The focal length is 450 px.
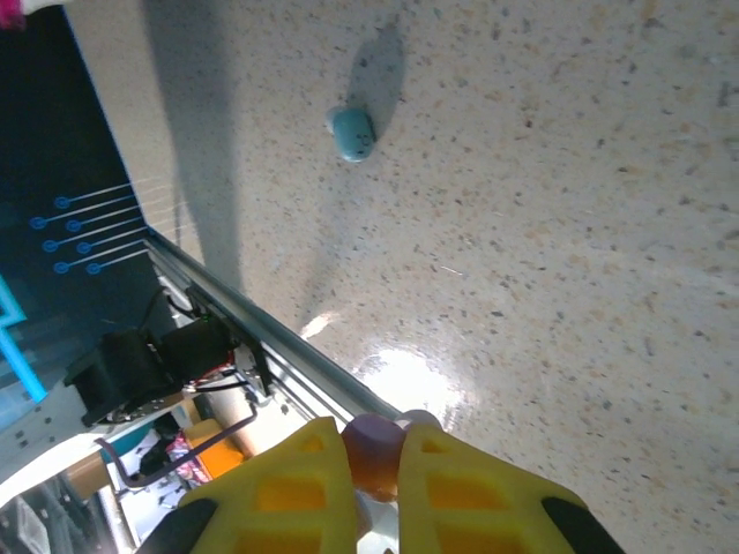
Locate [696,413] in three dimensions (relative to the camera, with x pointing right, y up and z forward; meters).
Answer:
(0.093, -0.038, 0.127)

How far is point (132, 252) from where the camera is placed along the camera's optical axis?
29.09 inches

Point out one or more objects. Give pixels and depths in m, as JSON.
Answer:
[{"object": "pinkish-purple earbud", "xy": [375, 443], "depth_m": 0.082}, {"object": "pale blue-grey earbud", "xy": [350, 133], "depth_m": 0.183}, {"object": "table", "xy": [554, 230], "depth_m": 0.140}]

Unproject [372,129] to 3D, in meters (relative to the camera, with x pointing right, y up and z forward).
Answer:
(0.000, 0.063, 0.187)

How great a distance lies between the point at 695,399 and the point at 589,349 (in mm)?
31

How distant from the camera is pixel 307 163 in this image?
0.785 feet

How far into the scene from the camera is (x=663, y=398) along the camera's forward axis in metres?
0.133

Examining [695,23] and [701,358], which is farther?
[701,358]

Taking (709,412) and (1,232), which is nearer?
(709,412)

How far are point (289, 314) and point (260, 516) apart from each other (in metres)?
0.297

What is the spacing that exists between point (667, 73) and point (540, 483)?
94 millimetres

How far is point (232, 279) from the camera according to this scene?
435mm

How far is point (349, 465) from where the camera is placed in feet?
0.237

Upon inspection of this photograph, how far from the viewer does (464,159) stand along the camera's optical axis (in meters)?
0.156

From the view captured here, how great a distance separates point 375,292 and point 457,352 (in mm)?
57

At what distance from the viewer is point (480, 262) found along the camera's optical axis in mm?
170

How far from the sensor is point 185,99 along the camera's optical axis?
343 mm

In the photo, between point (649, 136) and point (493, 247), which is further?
point (493, 247)
